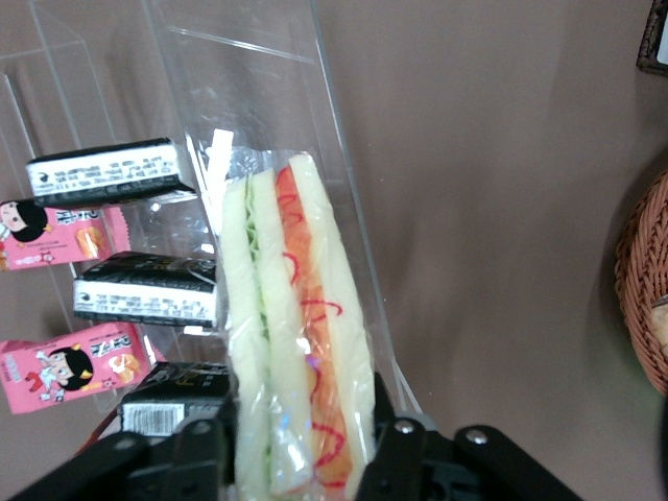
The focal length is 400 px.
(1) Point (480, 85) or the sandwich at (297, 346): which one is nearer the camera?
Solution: sandwich at (297, 346)
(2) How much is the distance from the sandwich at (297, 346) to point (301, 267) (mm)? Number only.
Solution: 31
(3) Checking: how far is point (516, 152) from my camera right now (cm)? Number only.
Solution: 35.6
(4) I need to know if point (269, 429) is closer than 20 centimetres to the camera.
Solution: yep
